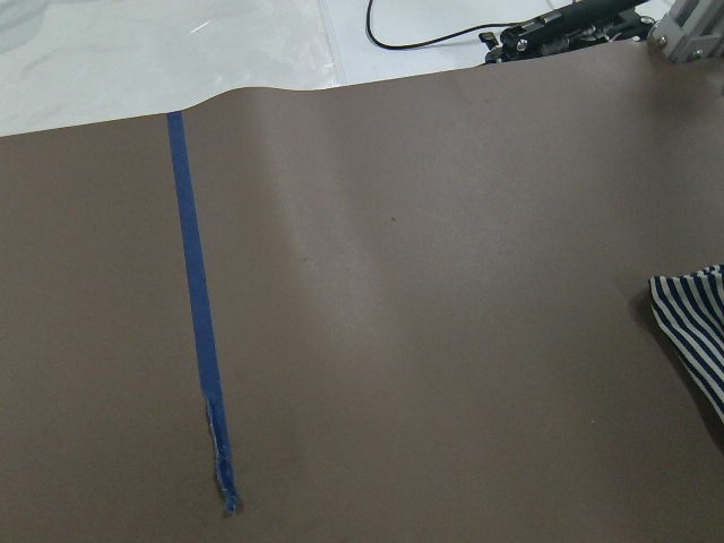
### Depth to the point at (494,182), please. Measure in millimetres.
The depth is 344 millimetres.

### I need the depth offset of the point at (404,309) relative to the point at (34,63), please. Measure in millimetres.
Estimated -212 millimetres.

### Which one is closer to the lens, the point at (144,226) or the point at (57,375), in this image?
Looks like the point at (57,375).

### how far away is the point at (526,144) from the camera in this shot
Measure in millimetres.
Approximately 360 millimetres.

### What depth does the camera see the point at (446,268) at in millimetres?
Roughly 312 millimetres.

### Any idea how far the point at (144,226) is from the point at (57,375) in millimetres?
Around 95 millimetres.

